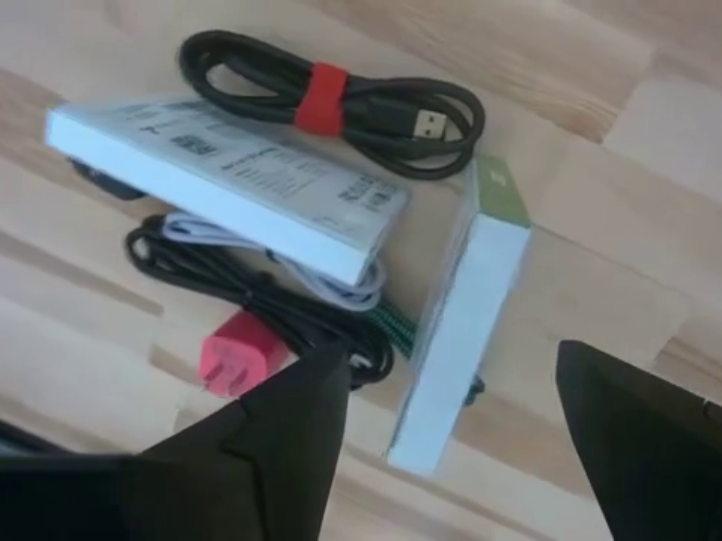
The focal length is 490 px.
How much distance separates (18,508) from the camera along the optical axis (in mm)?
39

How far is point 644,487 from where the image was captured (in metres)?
0.07

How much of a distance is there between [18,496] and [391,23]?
8.64 inches

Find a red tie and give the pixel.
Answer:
[334, 96]

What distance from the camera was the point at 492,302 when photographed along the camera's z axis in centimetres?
12.4

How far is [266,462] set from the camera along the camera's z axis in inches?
2.42

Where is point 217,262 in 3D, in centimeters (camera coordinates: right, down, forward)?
(-7.2, -0.4, 25.8)

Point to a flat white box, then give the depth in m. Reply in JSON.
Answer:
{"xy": [229, 181], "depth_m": 0.170}

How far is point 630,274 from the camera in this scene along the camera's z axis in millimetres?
225

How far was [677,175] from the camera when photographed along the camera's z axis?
20.6 cm

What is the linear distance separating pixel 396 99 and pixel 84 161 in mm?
119

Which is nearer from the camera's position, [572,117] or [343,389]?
[343,389]

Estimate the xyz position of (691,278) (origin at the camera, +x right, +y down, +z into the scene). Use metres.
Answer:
(0.159, 0.004, 0.219)

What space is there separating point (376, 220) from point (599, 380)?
0.374ft

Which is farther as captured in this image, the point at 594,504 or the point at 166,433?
the point at 166,433

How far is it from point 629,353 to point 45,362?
1.152 ft

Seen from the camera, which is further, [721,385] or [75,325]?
[75,325]

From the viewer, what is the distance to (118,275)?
0.29 m

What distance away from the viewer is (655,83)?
0.644 feet
